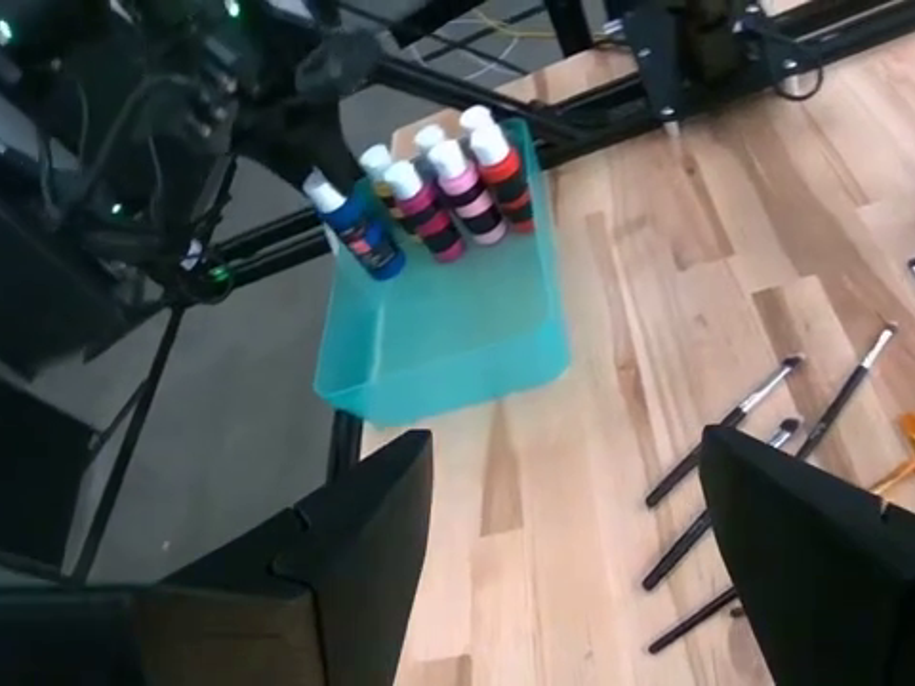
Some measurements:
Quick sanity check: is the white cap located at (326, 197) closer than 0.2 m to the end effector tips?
no
